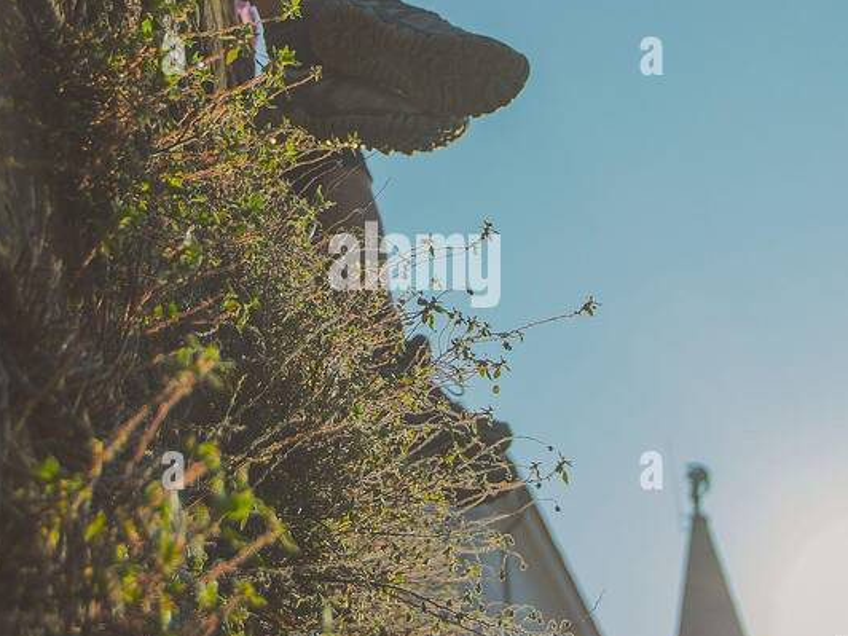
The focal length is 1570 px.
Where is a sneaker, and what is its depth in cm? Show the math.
Location: (413, 51)
Edge pixels: (310, 7), (518, 93)
Size in the image = √((518 − 310)² + (93 − 7)²) = 225 px
Actual size ≈ 25.0 cm
Distance = focal length × actual size ÷ size in the image = 1570 × 25.0 ÷ 225 = 174.4 cm
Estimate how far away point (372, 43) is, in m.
1.738
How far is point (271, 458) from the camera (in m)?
1.549
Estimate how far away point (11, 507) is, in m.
1.327
